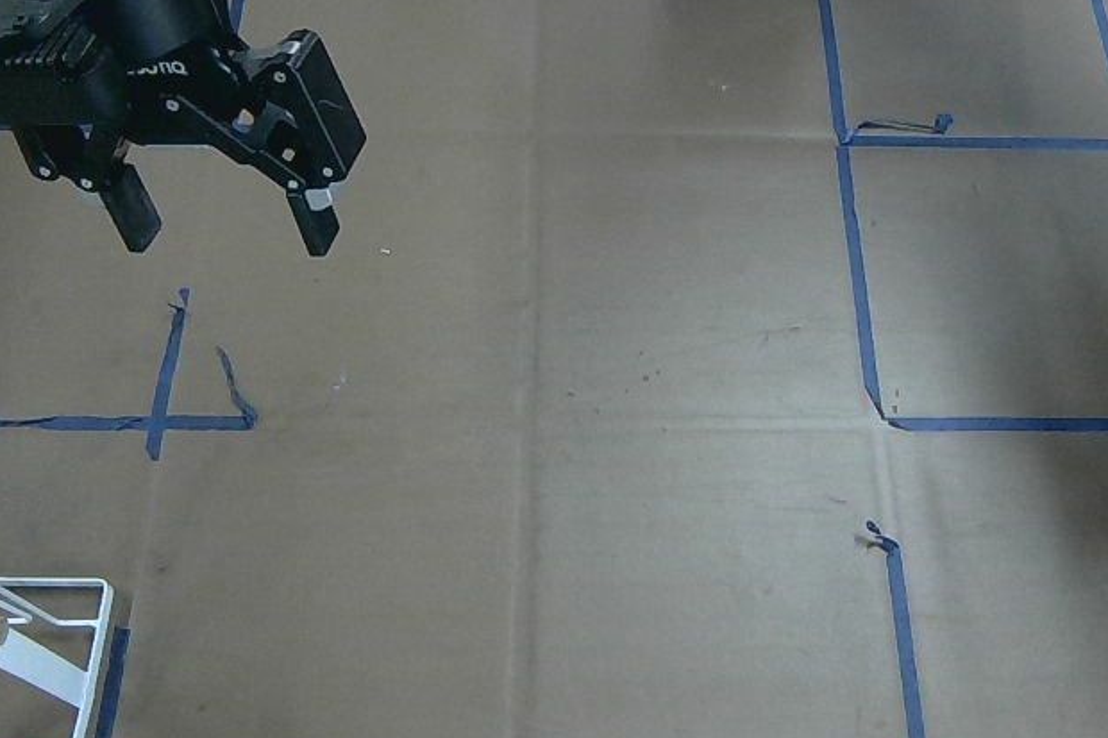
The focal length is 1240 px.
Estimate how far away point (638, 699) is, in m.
0.767
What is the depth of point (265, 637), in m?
0.773
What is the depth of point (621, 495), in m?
0.832
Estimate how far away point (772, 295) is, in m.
0.910
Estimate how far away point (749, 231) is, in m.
0.941
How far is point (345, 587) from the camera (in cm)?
79.5
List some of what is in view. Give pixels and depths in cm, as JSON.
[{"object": "white wire cup rack", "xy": [0, 724], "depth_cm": 74.1}]
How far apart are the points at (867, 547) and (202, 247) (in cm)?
51.5
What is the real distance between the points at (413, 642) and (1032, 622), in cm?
39.5
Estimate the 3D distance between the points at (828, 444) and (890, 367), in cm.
7.6
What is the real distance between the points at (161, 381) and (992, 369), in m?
0.584
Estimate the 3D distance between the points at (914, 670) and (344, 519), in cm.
37.6
